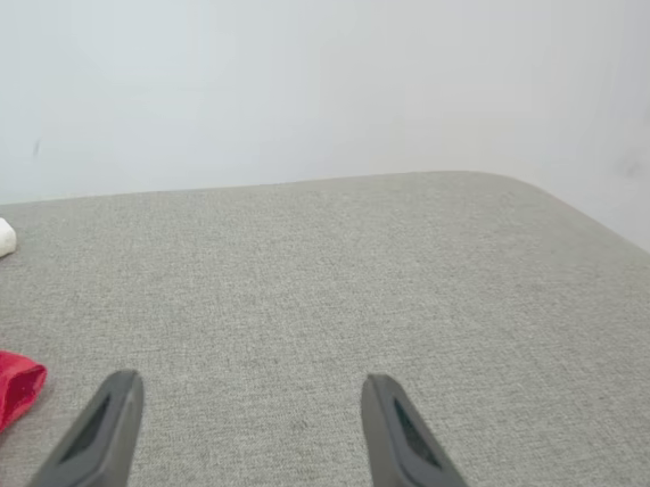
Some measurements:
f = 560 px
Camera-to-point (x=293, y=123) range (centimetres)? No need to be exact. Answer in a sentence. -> It's 63 centimeters away.
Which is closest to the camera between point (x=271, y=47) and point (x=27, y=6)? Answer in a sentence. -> Point (x=27, y=6) is nearer.
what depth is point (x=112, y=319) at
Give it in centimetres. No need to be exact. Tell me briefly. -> Looks like 25 centimeters.
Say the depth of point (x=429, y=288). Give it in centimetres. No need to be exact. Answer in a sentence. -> It's 31 centimeters away.
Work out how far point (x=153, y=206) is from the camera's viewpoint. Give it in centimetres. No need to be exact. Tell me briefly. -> Looks like 40 centimeters.
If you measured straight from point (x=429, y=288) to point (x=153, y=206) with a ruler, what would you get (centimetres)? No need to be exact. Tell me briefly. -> Roughly 21 centimeters.
